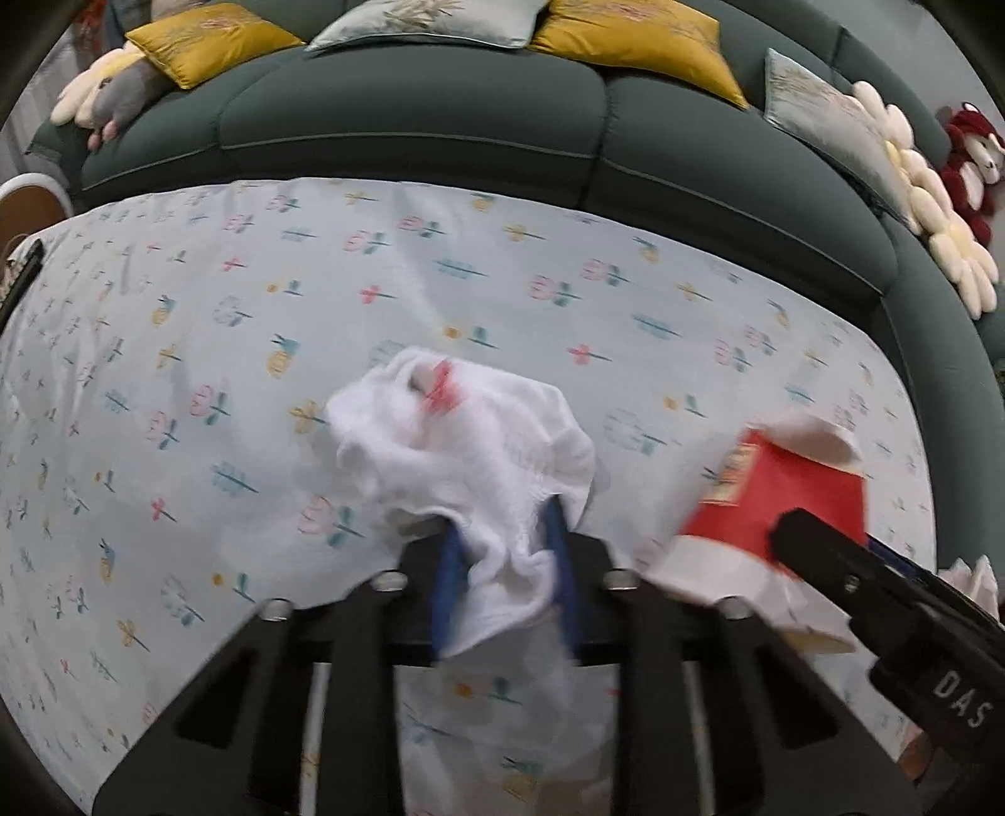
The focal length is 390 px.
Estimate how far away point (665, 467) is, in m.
0.143
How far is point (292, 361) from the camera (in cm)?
14.5
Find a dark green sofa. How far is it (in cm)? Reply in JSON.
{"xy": [439, 113], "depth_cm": 44.5}
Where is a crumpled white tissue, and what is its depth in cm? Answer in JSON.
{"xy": [465, 452], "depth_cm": 11.3}
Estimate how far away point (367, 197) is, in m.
0.193
